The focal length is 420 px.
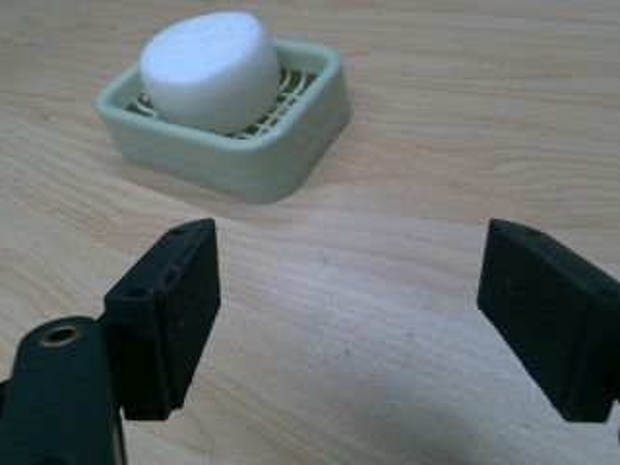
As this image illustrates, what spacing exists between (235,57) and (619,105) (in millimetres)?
181

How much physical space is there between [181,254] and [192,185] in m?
0.142

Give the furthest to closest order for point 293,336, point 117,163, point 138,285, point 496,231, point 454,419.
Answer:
point 117,163 > point 293,336 > point 454,419 > point 496,231 > point 138,285

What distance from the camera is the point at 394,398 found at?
138 millimetres

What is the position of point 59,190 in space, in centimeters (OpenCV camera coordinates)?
(-14.0, -2.3, 23.6)

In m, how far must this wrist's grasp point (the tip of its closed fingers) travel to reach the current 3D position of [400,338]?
0.053

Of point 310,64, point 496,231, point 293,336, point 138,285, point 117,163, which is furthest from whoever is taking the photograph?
point 117,163

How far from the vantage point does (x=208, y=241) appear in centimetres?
9.3

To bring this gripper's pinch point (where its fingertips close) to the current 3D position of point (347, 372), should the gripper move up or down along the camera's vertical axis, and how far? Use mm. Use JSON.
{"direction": "down", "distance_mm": 42}

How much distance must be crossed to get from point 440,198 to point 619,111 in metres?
0.099

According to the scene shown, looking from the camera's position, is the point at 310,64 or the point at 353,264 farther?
the point at 310,64

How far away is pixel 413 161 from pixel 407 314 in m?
0.079

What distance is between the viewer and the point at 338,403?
0.140m

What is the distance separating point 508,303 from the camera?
8.9cm

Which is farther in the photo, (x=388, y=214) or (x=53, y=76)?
(x=53, y=76)

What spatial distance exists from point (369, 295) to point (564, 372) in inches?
3.60

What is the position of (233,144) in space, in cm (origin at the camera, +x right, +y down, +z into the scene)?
(-3.2, -3.7, 17.9)

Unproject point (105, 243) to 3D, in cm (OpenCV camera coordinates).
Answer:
(-9.9, 0.5, 20.4)

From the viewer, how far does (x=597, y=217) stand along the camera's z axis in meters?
0.163

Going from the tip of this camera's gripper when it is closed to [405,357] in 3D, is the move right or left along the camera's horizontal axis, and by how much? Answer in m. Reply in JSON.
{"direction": "right", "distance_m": 0.023}

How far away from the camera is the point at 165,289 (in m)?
0.072

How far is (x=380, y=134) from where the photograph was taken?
0.215 m

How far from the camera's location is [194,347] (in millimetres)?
84

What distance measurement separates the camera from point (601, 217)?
0.533ft

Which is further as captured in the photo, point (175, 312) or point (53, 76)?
point (53, 76)

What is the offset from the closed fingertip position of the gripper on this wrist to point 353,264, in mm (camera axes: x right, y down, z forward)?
(7, 7, 59)
